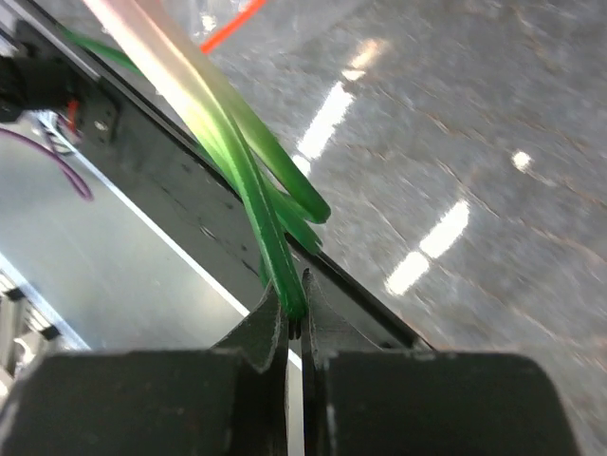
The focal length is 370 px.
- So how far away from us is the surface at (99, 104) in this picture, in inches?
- 18.0 in
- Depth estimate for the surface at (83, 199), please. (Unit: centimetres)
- 54.6 cm
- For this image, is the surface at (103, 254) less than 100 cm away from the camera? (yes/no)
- Yes
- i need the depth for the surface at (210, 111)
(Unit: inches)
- 3.6 in
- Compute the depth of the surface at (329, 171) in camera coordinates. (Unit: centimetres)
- 35.7 cm
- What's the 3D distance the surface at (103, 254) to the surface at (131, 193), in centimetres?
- 13.6 cm
